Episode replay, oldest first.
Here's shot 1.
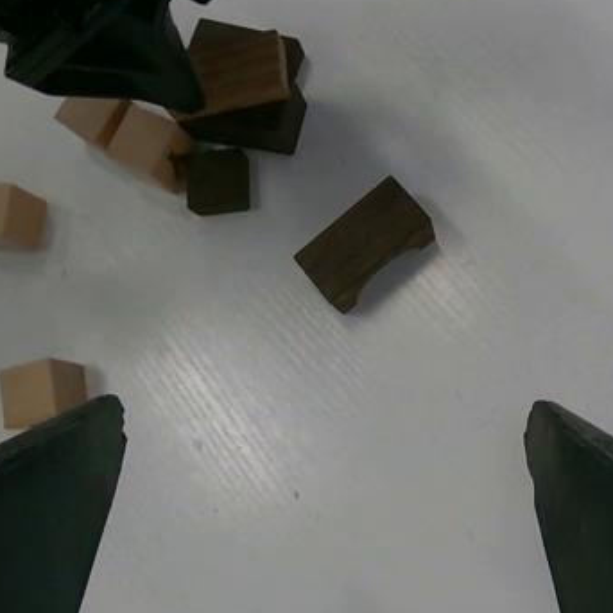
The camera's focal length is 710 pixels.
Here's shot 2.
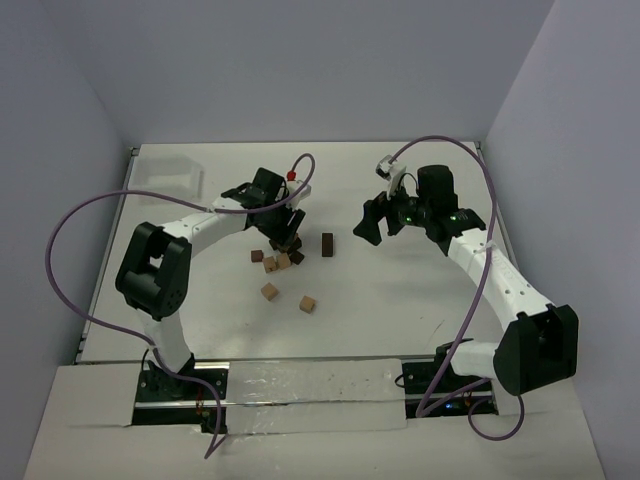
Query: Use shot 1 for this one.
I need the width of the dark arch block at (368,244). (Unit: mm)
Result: Just about 31 millimetres.
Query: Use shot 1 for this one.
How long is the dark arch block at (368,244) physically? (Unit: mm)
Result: Approximately 59 millimetres.
